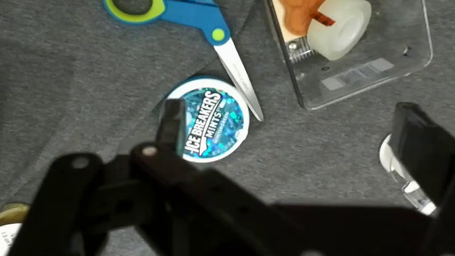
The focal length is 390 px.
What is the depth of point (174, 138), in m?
0.13
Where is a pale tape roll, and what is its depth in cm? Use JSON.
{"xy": [337, 24], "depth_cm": 29.9}
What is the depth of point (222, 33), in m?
0.33
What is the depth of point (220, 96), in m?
0.33
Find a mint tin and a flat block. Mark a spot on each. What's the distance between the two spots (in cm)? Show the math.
Mint tin: pixel (216, 122), depth ≈ 33.3 cm
Flat block: pixel (300, 4), depth ≈ 30.7 cm
Offset across the image ≈ 11.8 cm
Depth offset = 33.3 - 30.7 = 2.6 cm
Total distance = sqrt(offset across the image^2 + depth offset^2) = sqrt(11.8^2 + 2.6^2) = 12.1 cm
